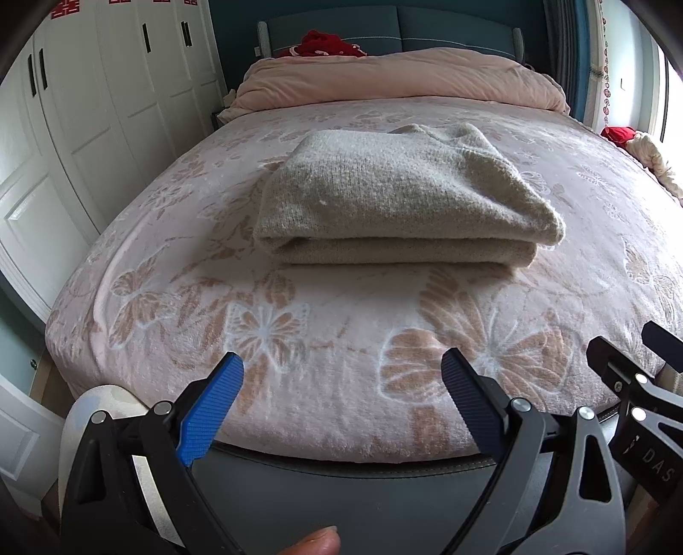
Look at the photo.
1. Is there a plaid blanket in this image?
no
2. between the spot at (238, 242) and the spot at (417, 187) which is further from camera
the spot at (238, 242)
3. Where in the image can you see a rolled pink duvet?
(401, 81)
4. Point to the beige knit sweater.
(401, 201)
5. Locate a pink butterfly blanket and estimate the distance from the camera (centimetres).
(299, 325), 16.9 cm
